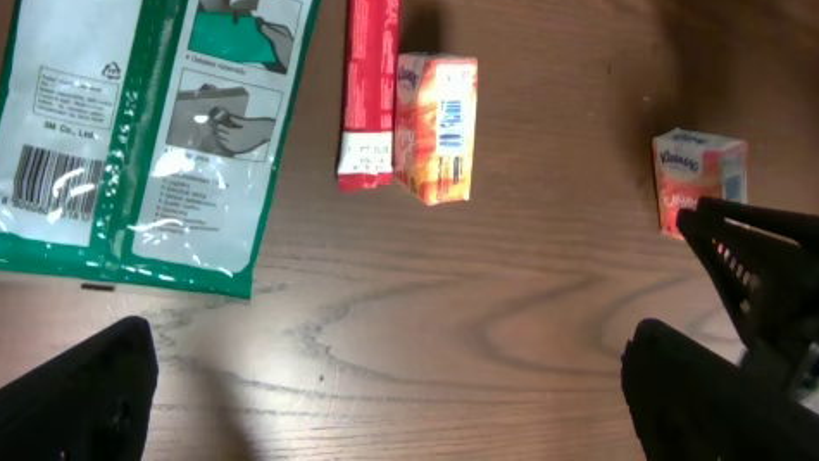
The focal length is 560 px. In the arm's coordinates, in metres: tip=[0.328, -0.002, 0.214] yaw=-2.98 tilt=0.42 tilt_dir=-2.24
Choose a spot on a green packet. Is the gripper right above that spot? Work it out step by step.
Green packet: at (157, 47)
Going straight down, the gripper lands at: (256, 147)
Gap right in the image ≈ -0.045 m
Gap up in the image ≈ 0.051 m
Image right, in the arm's axes = (cos(yaw), sin(yaw)) = (cos(-2.98), sin(-2.98)) = (-0.987, -0.161)
Image up, in the arm's axes = (-sin(yaw), cos(yaw)) = (0.161, -0.987)
Move = gap right * image right + gap up * image up = -0.045 * (-0.987, -0.161) + 0.051 * (0.161, -0.987) = (0.053, -0.043) m
New position = tip + move = (0.328, -0.002) + (0.053, -0.043) = (0.381, -0.045) m
Distance to move = sqrt(0.053^2 + (-0.043)^2) = 0.068 m
Lined up (within 0.02 m)? 0.068 >= 0.02, so no
